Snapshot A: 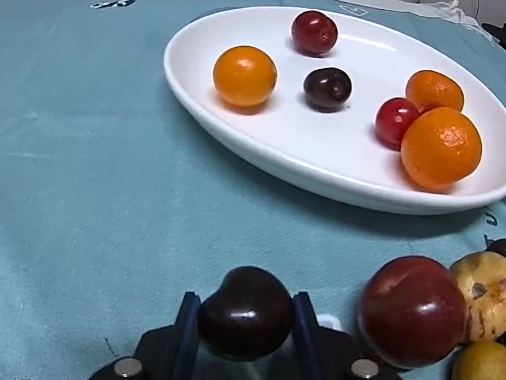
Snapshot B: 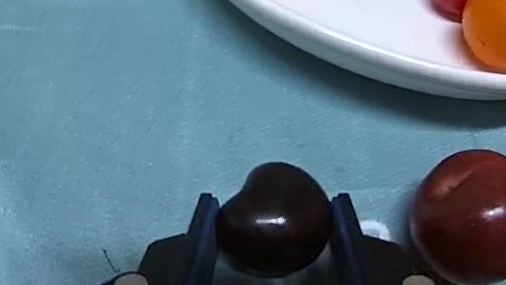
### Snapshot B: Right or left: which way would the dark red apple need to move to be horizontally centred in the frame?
Left

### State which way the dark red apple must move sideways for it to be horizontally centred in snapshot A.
Left

